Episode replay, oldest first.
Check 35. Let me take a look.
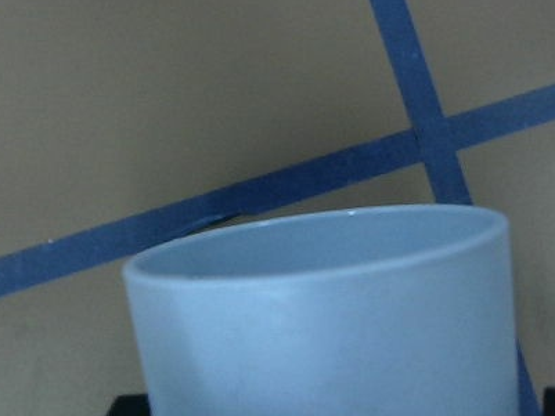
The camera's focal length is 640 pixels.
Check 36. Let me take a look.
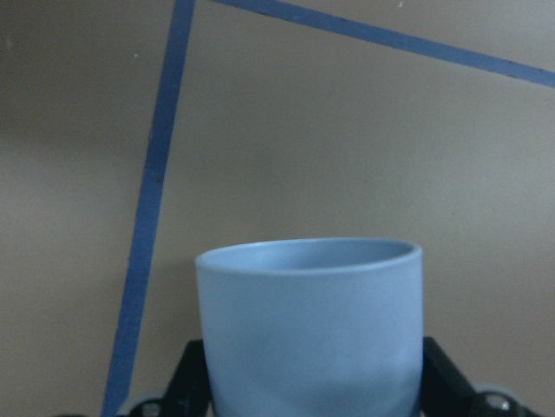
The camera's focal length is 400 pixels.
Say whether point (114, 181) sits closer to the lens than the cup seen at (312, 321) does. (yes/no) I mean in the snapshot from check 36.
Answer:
No.
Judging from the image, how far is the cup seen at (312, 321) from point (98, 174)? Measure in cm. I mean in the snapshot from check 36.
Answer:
11.9
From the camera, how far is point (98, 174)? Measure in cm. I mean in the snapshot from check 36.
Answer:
17.9
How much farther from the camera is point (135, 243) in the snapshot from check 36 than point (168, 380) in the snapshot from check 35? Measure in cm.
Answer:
6.5
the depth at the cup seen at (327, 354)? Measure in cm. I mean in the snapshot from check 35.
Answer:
10.1
